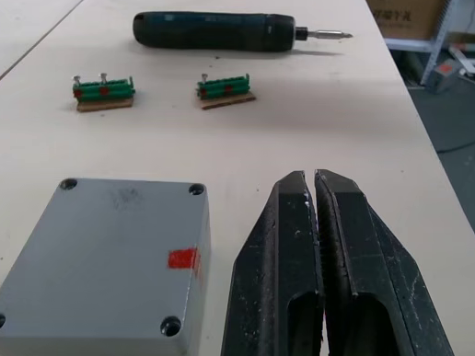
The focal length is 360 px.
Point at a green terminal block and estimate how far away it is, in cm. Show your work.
Pixel: (237, 85)
Edges: (198, 87), (248, 86)
Apparent span = √((248 − 198)² + (87 − 86)²) = 50 px
Real span ≈ 4.6 cm
Depth = focal length × real span ÷ apparent span = 360 × 4.6 ÷ 50 = 33.1 cm
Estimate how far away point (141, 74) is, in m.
0.344
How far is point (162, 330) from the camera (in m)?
0.131
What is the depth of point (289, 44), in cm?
40.0
